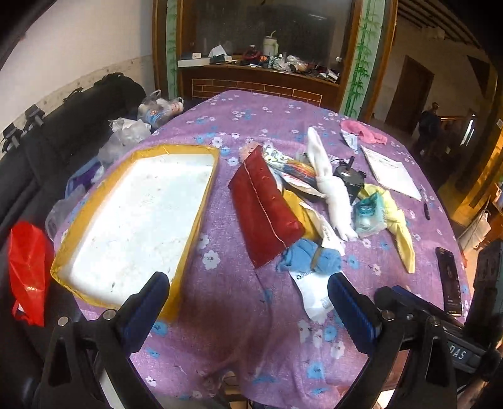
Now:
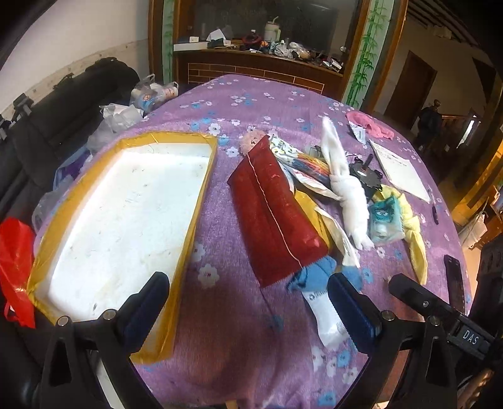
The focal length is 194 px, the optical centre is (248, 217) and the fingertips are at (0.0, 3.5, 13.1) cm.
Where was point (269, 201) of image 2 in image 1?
[260, 198]
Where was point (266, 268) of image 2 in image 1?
[258, 252]
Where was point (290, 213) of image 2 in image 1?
[275, 205]
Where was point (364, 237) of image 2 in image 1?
[348, 228]
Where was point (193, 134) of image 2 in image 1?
[199, 146]
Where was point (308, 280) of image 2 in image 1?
[293, 260]
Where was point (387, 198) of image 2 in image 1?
[371, 195]
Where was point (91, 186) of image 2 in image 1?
[110, 189]
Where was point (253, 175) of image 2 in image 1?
[248, 178]
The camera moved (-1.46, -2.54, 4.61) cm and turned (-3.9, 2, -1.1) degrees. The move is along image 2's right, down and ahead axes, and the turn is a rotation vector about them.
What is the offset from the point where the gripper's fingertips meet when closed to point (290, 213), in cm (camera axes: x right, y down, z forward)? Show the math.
In image 1: (275, 205)
Lens distortion: small
Without the rotation = (275, 205) rotated by (3.9, -2, 1.1) degrees = (269, 192)
Shift in x = 269 - 290 = -21 px
Pixels from centre = 269 - 248 = 21 px
Depth = (focal length · move right - pixels from centre · move ahead) / shift = (194 · (-1.46) - 21 · 4.61) / (-21) = (-283.24 - 96.81) / (-21) = -380.05 / (-21) = 18.1 cm
Right of the camera = (x - centre x) · depth / focal length = (290 - 248) · 18.1 / 194 = 3.9 cm
Down from the camera = (y - centre y) · depth / focal length = (213 - 217) · 18.1 / 194 = -0.4 cm
From the fingertips = (right, down, depth) - fingertips = (3.9, -0.4, 18.1) - (0.0, 3.5, 13.1) = (3.9, -3.9, 5.0) cm
Between the fingers? no
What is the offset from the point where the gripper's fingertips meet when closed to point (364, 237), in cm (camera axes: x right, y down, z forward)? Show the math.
In image 1: (348, 228)
Lens distortion: too large to triangulate
Depth ≈ 22.9 cm
Right of the camera ≈ 15.9 cm
Down from the camera ≈ 2.7 cm
From the fingertips = (right, down, depth) - fingertips = (15.9, 2.7, 22.9) - (0.0, 3.5, 13.1) = (15.9, -0.8, 9.8) cm
Between the fingers? no
